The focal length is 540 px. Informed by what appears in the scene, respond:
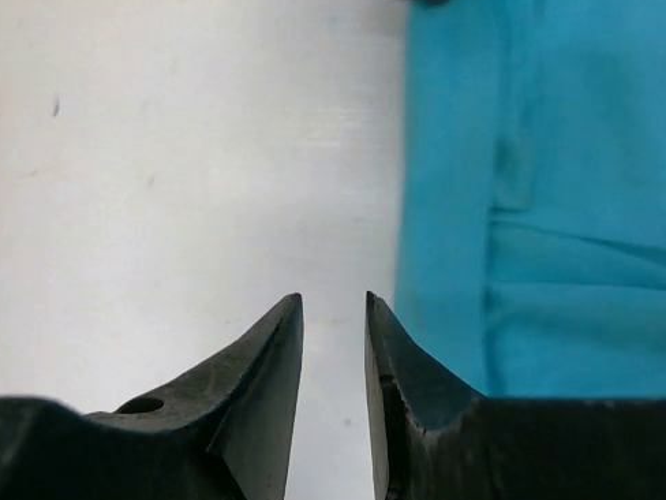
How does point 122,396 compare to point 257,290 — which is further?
point 122,396

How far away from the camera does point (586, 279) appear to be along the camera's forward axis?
209mm

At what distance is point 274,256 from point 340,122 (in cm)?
7.1

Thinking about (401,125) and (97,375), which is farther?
(97,375)

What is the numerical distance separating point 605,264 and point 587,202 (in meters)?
0.03

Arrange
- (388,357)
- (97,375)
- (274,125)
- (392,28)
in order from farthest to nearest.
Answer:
(97,375) → (274,125) → (392,28) → (388,357)

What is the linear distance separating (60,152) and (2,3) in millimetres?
97

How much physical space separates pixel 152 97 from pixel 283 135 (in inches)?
3.34

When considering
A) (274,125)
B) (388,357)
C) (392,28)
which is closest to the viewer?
(388,357)

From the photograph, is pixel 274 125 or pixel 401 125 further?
pixel 274 125

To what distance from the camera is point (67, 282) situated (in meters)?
0.32

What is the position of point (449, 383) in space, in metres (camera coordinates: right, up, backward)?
(0.019, -0.022, -0.088)

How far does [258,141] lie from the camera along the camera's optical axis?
0.26 meters

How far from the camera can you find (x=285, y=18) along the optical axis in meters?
0.25

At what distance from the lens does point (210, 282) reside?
0.28 meters

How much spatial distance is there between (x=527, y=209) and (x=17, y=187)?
0.975ft

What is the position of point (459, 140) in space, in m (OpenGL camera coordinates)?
(0.052, 0.045, -0.218)

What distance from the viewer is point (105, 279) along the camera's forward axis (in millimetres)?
313

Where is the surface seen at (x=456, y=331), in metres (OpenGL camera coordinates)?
(0.052, -0.034, -0.226)

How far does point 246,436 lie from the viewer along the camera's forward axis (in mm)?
83

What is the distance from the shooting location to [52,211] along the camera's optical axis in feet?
1.06

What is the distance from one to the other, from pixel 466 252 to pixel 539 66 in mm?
79

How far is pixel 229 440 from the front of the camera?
0.07 m
